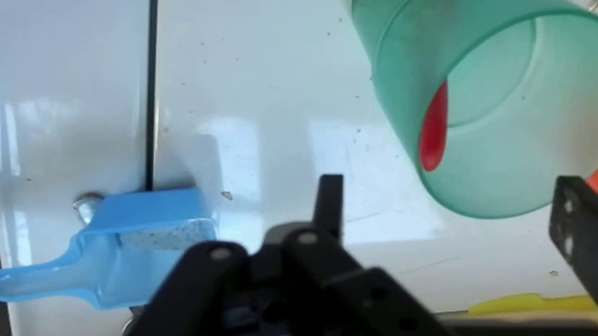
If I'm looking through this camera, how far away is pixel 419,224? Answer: The range from the camera to pixel 419,224 is 408mm.
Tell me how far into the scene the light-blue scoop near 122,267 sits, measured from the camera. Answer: The estimated depth of the light-blue scoop near 122,267 from the camera is 358mm.
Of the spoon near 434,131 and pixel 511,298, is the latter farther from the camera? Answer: yes
